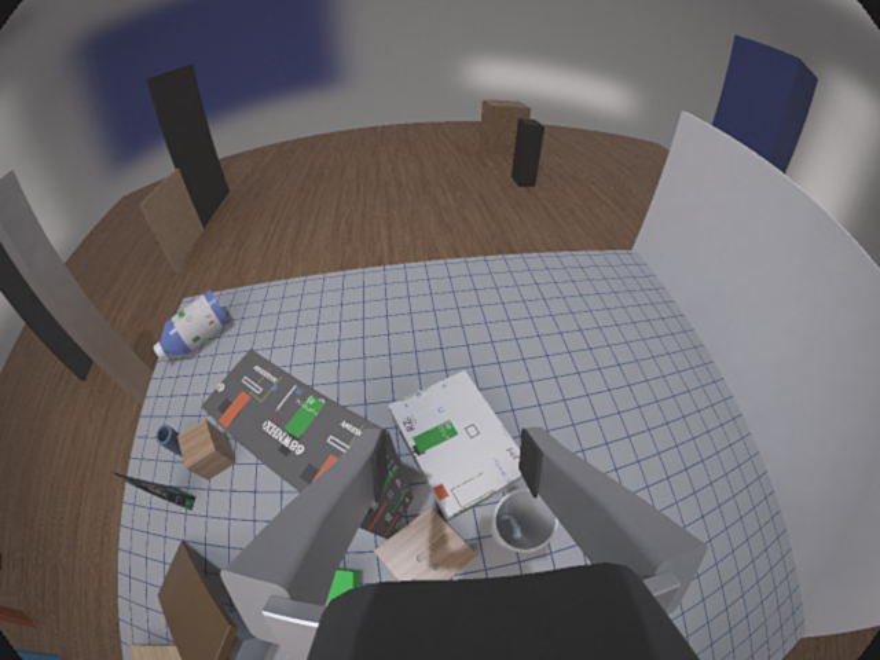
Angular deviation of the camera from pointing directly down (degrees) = 40°
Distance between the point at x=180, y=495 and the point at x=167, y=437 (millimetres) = 95 mm
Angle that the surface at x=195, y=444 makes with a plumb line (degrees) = 90°
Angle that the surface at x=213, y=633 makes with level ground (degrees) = 33°
